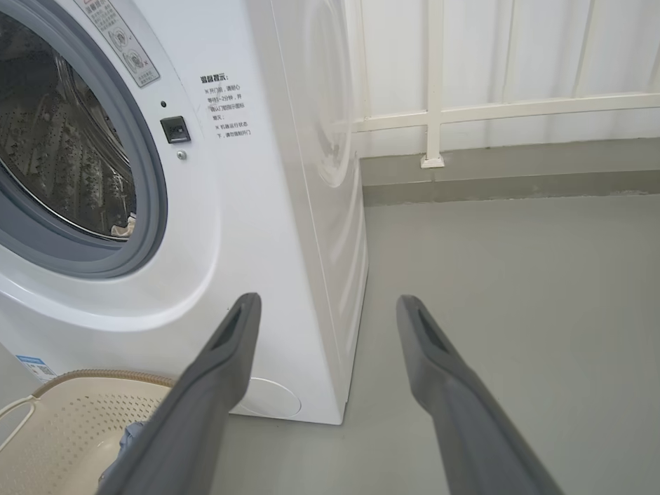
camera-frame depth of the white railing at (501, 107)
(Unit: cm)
Depth: 96.6 centimetres.

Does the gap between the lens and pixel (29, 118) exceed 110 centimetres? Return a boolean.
false

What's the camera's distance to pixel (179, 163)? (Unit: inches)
Close to 12.5 inches.

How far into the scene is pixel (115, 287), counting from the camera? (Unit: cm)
About 44.5 centimetres from the camera.

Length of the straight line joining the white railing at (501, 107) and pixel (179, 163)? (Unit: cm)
It comes to 94.9 centimetres.

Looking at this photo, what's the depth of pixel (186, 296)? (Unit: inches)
It's roughly 16.3 inches from the lens.

